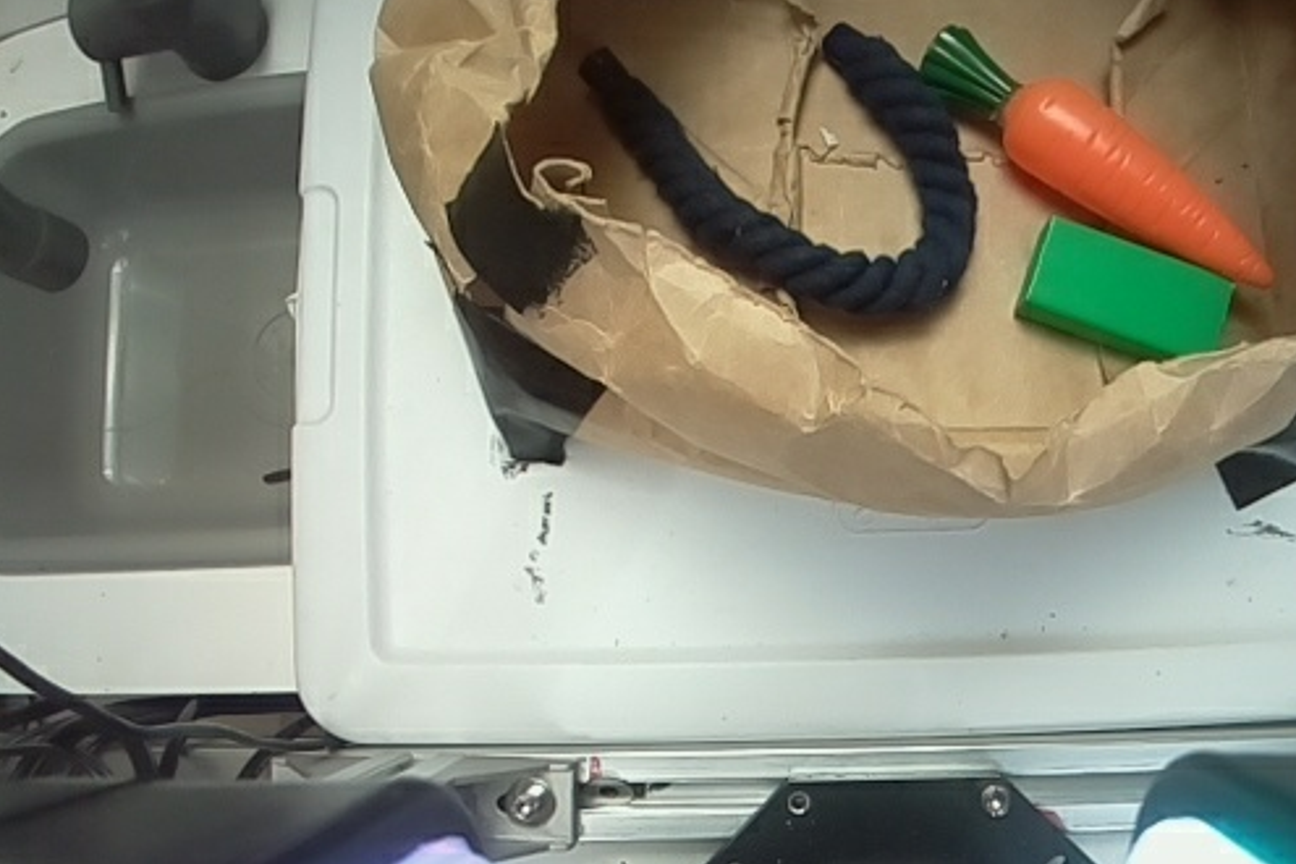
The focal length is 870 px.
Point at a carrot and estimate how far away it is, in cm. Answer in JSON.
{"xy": [1127, 179], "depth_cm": 25.6}
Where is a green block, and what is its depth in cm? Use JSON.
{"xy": [1121, 289], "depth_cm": 26.1}
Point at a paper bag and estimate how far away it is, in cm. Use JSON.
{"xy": [846, 428], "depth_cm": 15.9}
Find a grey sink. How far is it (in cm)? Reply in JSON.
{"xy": [129, 333], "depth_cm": 34.7}
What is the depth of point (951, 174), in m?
0.27
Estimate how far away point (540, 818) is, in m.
0.27
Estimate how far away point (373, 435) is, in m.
0.29
